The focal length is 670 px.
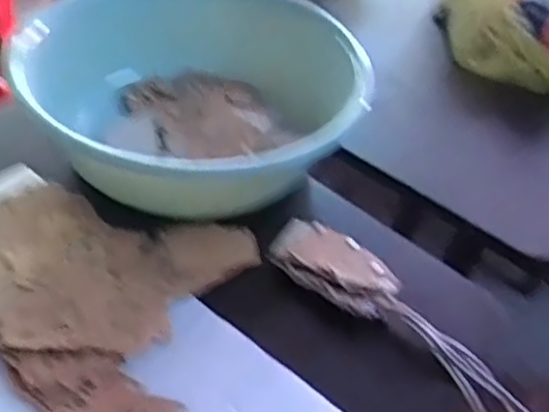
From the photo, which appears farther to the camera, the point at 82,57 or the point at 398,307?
the point at 82,57

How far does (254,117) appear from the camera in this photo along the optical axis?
63.2 centimetres

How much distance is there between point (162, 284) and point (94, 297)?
0.054 meters

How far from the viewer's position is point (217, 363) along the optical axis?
18.24 inches

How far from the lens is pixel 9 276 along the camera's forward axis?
19.04 inches

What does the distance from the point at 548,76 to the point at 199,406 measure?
60.9 cm

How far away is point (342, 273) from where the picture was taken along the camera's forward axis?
0.517m

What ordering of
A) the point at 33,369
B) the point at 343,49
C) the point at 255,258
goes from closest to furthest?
the point at 33,369 → the point at 255,258 → the point at 343,49

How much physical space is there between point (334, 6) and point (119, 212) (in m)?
0.562

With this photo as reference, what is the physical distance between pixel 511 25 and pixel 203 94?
14.88 inches

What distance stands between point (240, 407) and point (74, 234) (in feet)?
0.659

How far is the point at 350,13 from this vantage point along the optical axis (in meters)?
0.991

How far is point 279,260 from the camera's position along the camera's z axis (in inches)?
21.19

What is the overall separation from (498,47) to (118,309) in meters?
0.593

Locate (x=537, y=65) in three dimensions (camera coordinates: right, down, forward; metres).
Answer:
(0.305, -0.161, 0.815)

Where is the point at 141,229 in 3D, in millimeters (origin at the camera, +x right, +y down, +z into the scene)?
(-112, 20, 556)

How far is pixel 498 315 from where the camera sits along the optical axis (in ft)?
5.013

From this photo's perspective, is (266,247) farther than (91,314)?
Yes

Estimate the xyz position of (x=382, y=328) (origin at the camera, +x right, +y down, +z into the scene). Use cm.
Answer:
(8.5, 9.7, 52.2)

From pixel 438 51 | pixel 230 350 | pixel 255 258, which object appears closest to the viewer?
pixel 230 350

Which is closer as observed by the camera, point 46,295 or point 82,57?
point 46,295

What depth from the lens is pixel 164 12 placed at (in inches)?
30.00

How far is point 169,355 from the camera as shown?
461mm
